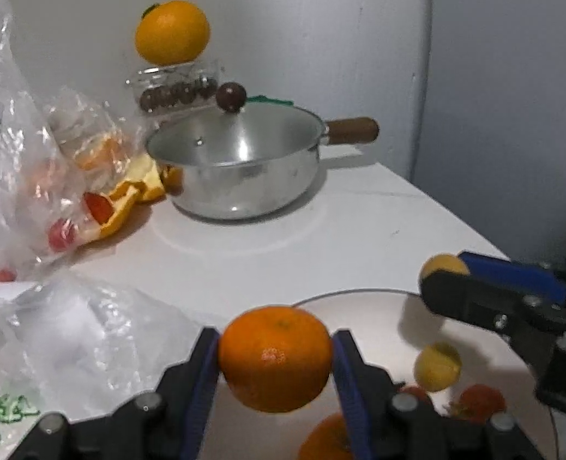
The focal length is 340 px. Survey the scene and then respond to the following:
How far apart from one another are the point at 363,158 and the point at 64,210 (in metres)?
0.335

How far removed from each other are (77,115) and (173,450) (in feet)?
1.212

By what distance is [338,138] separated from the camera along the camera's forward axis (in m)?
0.328

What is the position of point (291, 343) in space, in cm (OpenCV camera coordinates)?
(0.3, 3.6, 10.1)

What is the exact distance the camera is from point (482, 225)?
1.501 ft

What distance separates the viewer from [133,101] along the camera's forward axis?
0.393m

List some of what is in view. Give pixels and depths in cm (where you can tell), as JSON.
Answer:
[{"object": "plate", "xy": [543, 427]}, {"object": "mandarin", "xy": [275, 365], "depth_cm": 9.7}]

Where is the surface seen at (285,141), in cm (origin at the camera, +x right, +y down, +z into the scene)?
(0.3, -9.1, 33.5)

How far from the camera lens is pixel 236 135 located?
334 mm

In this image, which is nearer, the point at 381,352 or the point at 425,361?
the point at 425,361

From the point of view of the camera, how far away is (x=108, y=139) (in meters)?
0.330

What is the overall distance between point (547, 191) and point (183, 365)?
0.469 metres

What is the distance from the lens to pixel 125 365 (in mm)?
126

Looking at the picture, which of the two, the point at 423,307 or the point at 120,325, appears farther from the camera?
the point at 423,307

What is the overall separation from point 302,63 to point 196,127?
346 mm

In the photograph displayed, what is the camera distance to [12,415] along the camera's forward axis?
0.442 ft

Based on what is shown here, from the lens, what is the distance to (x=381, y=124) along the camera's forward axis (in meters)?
0.715

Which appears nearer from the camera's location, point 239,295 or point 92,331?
point 92,331
